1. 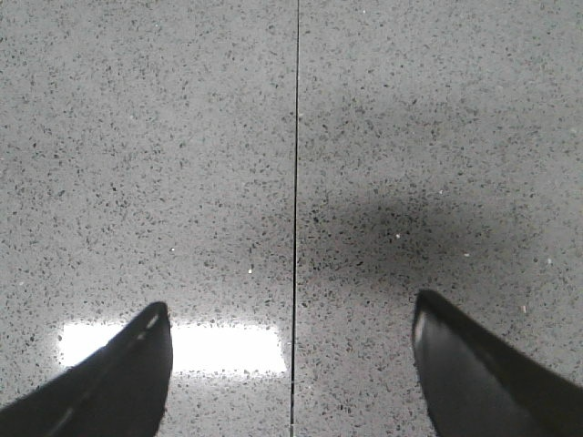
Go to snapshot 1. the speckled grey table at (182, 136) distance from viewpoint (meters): 0.303
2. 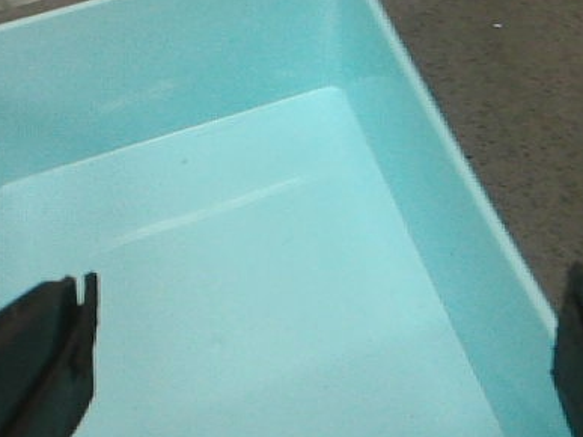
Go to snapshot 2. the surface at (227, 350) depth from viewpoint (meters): 0.360
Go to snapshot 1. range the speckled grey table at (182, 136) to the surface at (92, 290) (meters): 0.115
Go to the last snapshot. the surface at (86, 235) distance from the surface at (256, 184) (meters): 0.098
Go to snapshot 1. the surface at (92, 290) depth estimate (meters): 0.292
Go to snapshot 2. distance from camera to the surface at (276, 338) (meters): 0.360
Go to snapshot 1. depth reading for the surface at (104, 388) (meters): 0.076
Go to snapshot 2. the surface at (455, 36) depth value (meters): 0.470
